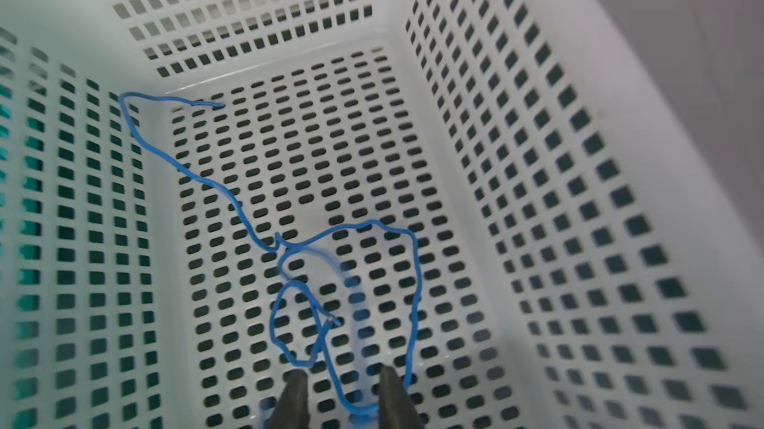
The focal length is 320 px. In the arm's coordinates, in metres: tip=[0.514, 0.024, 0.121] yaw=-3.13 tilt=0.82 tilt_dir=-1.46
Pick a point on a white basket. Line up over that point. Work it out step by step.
White basket: pixel (429, 79)
Spot straight below the gripper: (355, 359)
Offset right in the image ≈ 0.054 m
Offset up in the image ≈ 0.164 m
Image right, in the arm's axes = (cos(yaw), sin(yaw)) = (cos(-3.13), sin(-3.13)) = (-1.000, -0.012)
Image up, in the arm's axes = (-sin(yaw), cos(yaw)) = (0.012, -1.000)
Move = offset right × image right + offset up × image up = 0.054 × (-1.000, -0.012) + 0.164 × (0.012, -1.000) = (-0.052, -0.165) m
New position = tip + move = (0.514, 0.024) + (-0.052, -0.165) = (0.462, -0.141) m
Distance to move = √((-0.052)² + (-0.165)²) = 0.173 m
Lined up before the move (within 0.02 m)? 0.173 ≥ 0.02, so no
